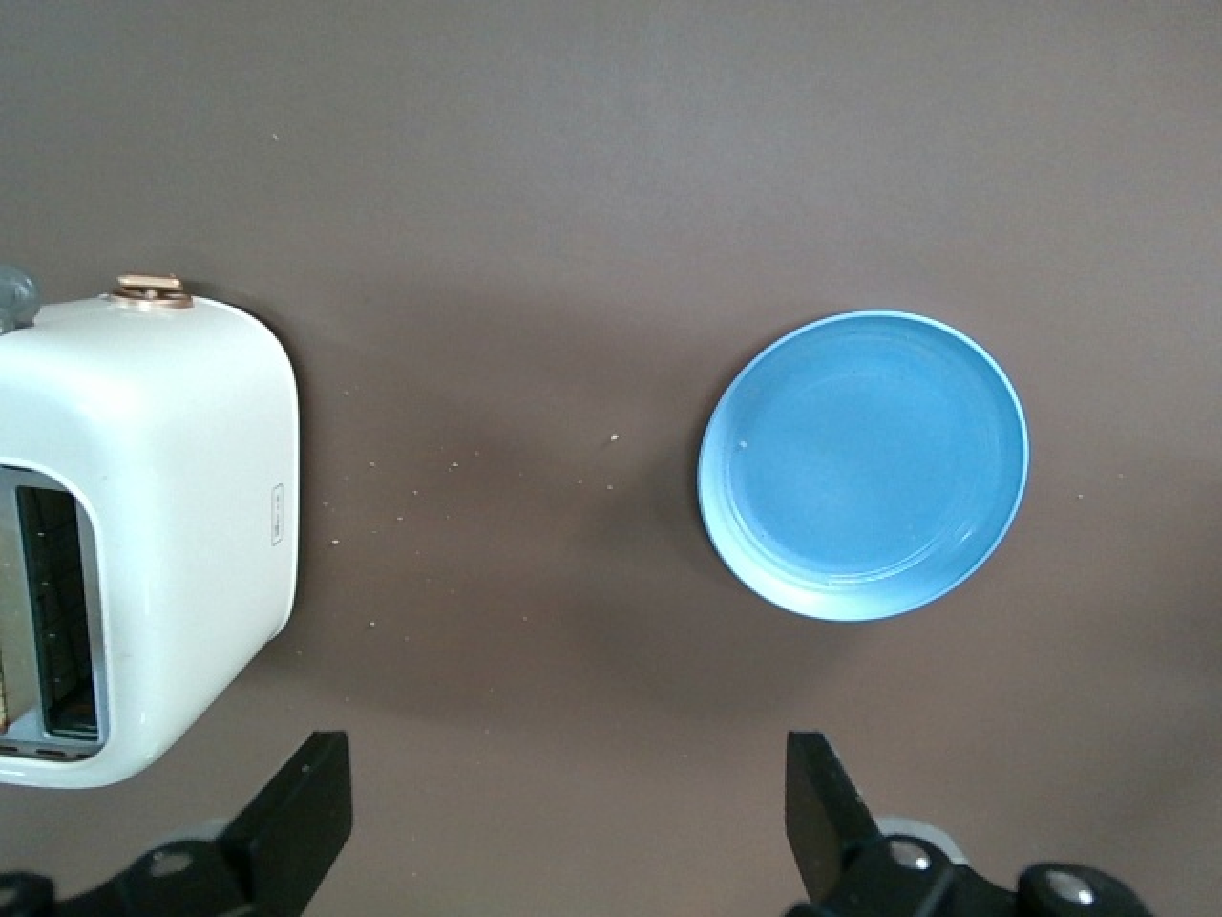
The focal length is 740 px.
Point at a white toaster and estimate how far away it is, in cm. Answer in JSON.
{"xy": [149, 447], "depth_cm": 31.3}
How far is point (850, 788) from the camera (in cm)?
12.3
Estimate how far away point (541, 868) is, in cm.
57.9
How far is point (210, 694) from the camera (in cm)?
40.2
